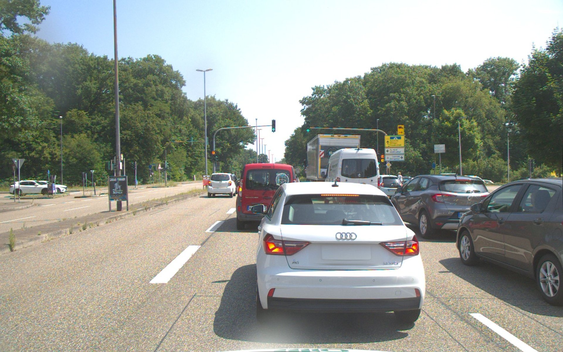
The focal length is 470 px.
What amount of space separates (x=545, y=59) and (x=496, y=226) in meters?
20.6

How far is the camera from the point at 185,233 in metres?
12.2

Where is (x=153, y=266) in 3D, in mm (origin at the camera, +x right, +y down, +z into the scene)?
(-2197, 1470, 7846)

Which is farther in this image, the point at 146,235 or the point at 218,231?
the point at 218,231

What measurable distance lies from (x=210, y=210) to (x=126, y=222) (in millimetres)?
5653

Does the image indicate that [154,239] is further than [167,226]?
No

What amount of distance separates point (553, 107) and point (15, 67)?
3399cm

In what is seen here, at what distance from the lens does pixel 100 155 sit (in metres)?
75.8

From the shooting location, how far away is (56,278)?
684cm

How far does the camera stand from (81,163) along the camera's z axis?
7429cm

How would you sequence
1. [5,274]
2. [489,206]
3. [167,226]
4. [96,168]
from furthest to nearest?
[96,168] → [167,226] → [489,206] → [5,274]

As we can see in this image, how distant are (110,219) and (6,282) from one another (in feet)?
26.2

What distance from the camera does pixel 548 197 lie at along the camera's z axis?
6.64m

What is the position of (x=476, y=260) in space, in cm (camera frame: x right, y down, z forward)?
(327, 142, 813)

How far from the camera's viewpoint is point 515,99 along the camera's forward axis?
25260mm

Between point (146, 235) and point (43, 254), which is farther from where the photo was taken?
point (146, 235)

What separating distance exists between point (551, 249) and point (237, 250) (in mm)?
5625

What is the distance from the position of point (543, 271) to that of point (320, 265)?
3.43 meters

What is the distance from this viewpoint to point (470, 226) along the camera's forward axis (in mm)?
8437

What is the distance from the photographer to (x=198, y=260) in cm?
838

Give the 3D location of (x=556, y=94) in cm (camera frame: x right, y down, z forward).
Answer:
(1189, -330, 2079)

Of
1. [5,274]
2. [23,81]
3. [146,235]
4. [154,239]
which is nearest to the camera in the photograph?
[5,274]

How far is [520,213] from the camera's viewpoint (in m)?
6.78
